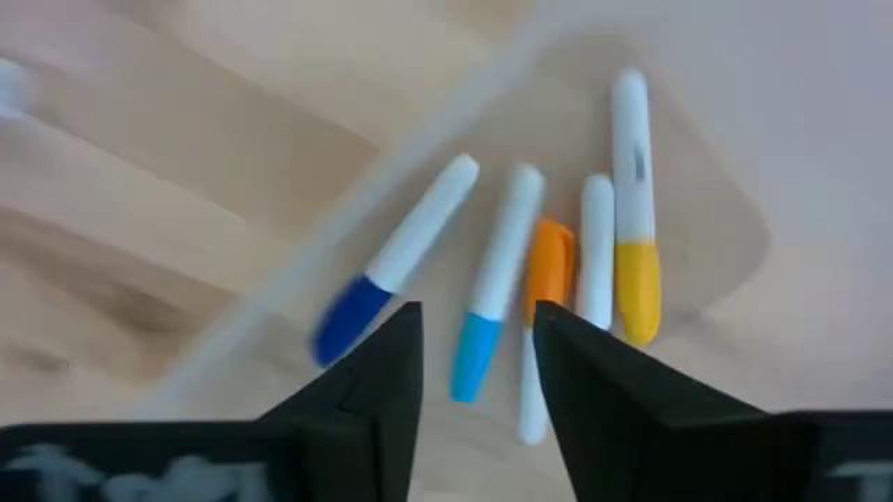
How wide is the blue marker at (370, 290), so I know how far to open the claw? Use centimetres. 1.3 cm
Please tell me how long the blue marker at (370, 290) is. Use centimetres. 9.0 cm
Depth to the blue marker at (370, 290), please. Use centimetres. 15.3 cm
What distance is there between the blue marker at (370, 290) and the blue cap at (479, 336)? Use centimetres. 4.1 cm
